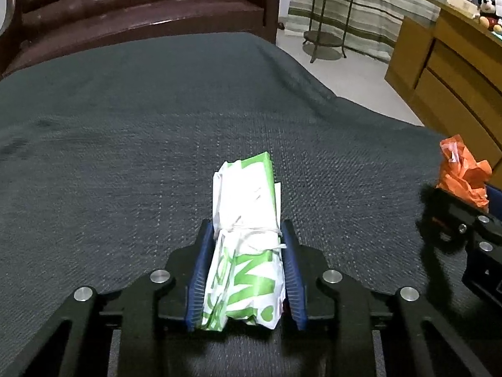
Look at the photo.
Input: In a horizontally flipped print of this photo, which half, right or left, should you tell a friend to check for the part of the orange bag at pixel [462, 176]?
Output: left
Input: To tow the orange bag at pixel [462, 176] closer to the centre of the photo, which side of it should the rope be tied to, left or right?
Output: left
